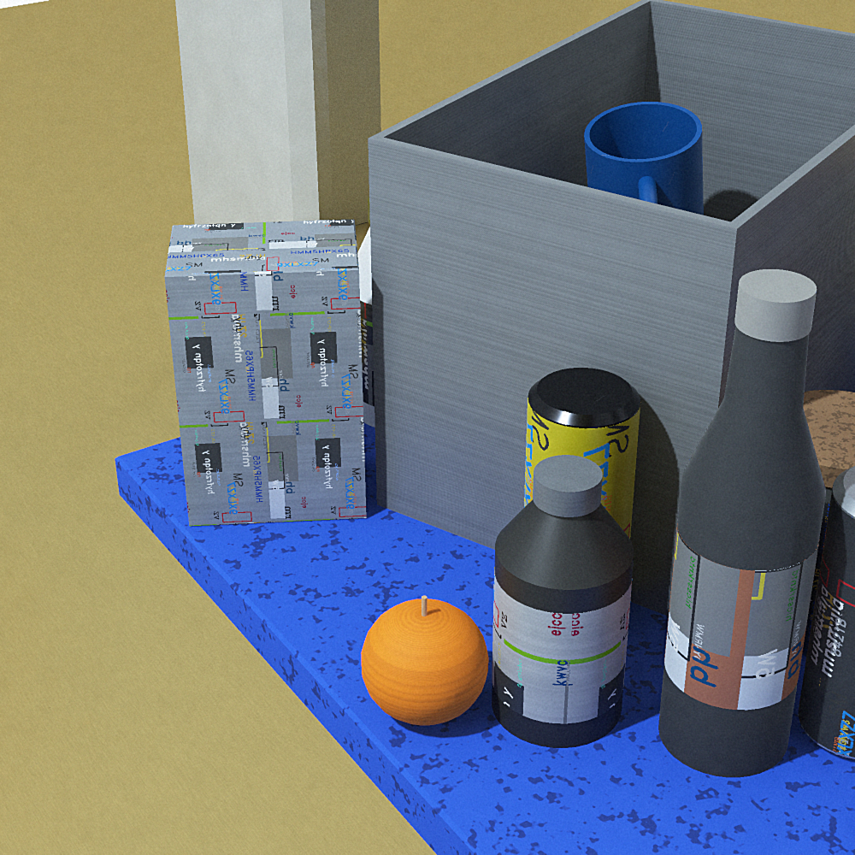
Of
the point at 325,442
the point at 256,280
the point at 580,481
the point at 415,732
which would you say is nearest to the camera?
the point at 580,481

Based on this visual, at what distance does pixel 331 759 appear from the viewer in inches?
81.73

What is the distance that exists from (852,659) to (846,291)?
0.24 metres

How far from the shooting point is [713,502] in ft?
2.12

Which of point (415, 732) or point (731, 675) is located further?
point (415, 732)

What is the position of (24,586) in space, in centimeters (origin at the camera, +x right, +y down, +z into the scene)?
(-61.4, 24.2, 240.5)

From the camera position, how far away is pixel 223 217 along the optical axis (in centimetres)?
279.2

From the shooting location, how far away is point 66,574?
7.968ft

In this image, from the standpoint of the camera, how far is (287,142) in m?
2.49

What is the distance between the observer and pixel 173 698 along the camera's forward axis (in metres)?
2.18

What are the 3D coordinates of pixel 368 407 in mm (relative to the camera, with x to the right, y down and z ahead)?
(-36, -12, 970)

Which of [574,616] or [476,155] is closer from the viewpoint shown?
[574,616]

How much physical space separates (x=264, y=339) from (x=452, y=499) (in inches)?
5.39

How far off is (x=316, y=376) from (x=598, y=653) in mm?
230

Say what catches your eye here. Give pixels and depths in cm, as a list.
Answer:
- box [268, 370]: 83.5 cm

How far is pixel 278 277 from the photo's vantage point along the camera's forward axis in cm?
80.8

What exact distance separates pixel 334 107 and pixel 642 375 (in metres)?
2.73

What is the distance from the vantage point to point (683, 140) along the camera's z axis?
93.6 cm
